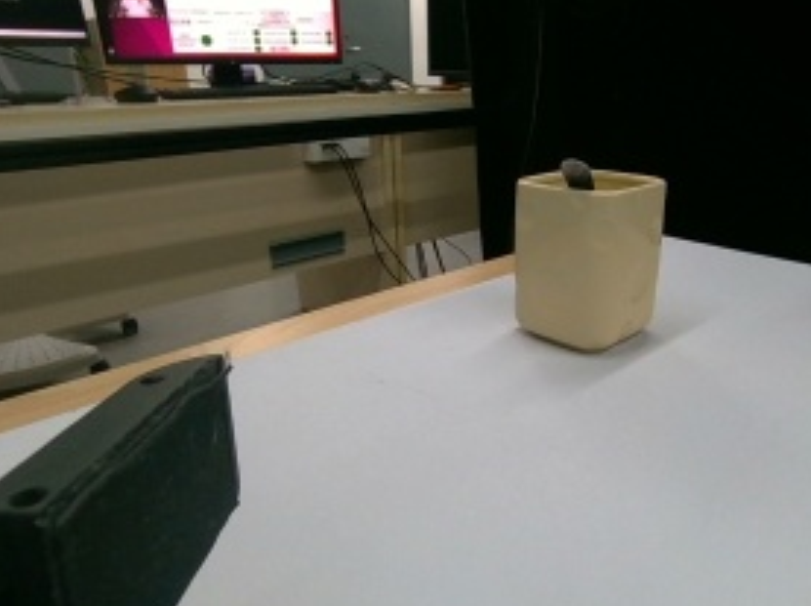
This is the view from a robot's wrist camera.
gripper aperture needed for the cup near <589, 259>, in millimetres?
100 millimetres wide.
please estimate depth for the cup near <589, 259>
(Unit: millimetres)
About 400 millimetres from the camera.
